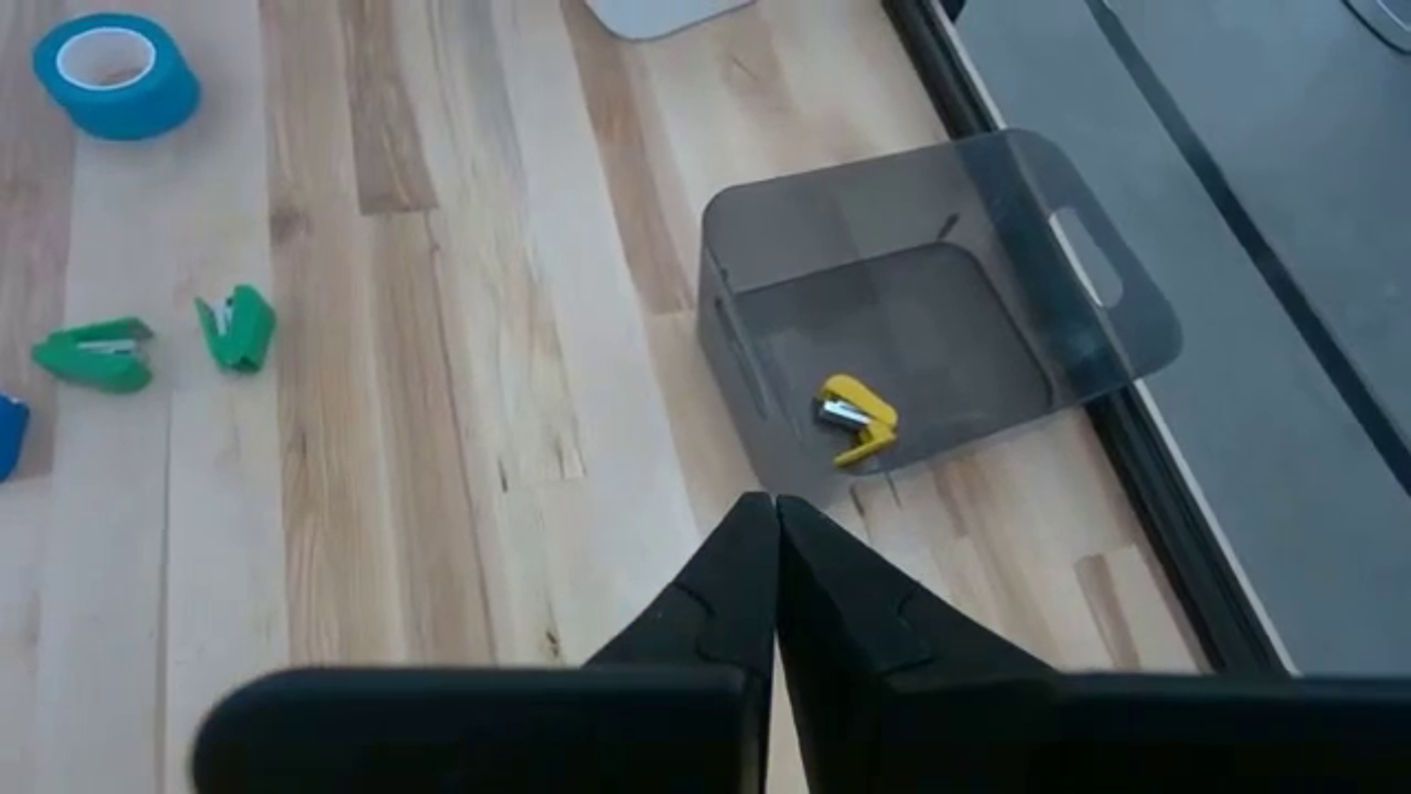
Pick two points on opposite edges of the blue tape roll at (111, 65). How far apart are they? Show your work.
True span ≈ 6.1 cm
Opposite edges: (62, 107), (175, 43)
Span in the image = √((175 − 62)² + (107 − 43)²) = 130 px
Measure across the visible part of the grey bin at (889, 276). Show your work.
True span ≈ 15.2 cm
Opposite edges: (873, 160), (977, 437)
Span in the image = √((977 − 873)² + (437 − 160)²) = 296 px
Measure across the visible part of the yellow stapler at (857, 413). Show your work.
True span ≈ 4.0 cm
Opposite edges: (845, 376), (871, 453)
Span in the image = √((871 − 845)² + (453 − 376)²) = 81 px
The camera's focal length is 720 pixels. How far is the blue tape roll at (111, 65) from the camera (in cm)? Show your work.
Depth = focal length × true span / span in the image = 720 × 6.1 / 130 = 33.8 cm
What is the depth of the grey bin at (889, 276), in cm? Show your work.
Depth = focal length × true span / span in the image = 720 × 15.2 / 296 = 37.0 cm
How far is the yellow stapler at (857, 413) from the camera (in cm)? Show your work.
Depth = focal length × true span / span in the image = 720 × 4.0 / 81 = 35.6 cm
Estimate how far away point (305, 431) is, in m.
0.325
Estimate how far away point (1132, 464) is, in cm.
37.3
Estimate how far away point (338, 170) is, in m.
0.383
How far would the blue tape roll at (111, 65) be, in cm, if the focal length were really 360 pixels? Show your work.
Depth = focal length × true span / span in the image = 360 × 6.1 / 130 = 16.9 cm
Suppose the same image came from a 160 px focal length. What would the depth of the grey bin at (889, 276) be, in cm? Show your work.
Depth = focal length × true span / span in the image = 160 × 15.2 / 296 = 8.2 cm
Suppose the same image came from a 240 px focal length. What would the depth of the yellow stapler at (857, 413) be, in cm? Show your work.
Depth = focal length × true span / span in the image = 240 × 4.0 / 81 = 11.9 cm
